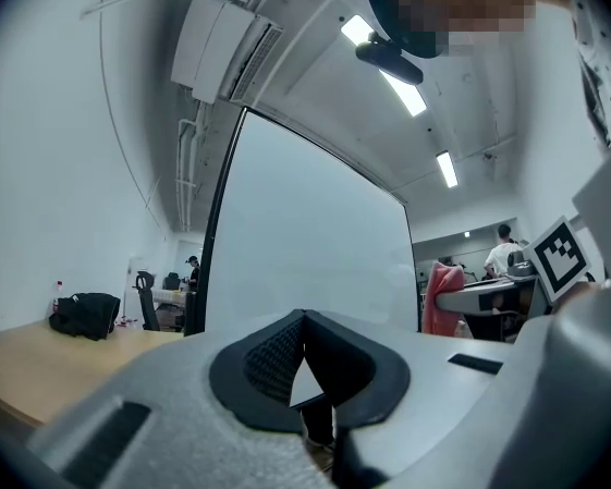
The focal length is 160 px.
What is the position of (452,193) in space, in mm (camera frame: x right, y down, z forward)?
(3892, -1260, 3392)

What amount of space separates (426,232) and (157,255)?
704.4 centimetres

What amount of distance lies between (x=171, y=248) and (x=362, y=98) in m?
6.027

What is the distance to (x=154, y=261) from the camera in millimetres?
2928

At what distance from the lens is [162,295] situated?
2.585 meters

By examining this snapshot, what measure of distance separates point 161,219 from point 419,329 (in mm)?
4640

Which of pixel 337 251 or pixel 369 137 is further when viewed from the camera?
pixel 369 137

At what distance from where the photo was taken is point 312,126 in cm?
217.3

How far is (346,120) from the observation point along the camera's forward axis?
6.688ft

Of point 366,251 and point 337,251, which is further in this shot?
point 366,251

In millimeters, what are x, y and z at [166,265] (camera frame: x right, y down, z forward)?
(-4266, 725, 4156)

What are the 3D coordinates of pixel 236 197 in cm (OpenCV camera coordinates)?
(-16.6, -11.2, 36.8)

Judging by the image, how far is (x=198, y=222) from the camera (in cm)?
474.9

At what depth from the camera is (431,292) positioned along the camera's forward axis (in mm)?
194

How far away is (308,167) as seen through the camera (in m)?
0.544

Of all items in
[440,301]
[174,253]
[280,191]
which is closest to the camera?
[440,301]

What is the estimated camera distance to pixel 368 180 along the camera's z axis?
0.817 m

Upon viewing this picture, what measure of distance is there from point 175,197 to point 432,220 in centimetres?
717.5

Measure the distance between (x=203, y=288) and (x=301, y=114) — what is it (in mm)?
2581

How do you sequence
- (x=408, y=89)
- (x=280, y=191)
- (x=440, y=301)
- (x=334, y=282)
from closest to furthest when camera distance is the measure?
(x=440, y=301), (x=280, y=191), (x=334, y=282), (x=408, y=89)

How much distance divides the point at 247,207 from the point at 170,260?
18.448ft

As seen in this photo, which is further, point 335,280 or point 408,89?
point 408,89

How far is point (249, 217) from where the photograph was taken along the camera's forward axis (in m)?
0.382
